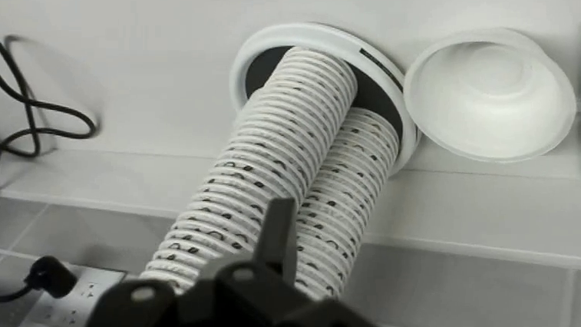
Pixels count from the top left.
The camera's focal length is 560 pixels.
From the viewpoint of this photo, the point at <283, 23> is 59.2 centimeters away.
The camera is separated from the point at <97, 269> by 85.1 centimeters.
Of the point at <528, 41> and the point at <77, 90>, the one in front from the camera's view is the point at <528, 41>.
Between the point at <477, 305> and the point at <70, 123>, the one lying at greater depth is the point at <70, 123>.
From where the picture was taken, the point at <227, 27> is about 64.0 centimeters away.
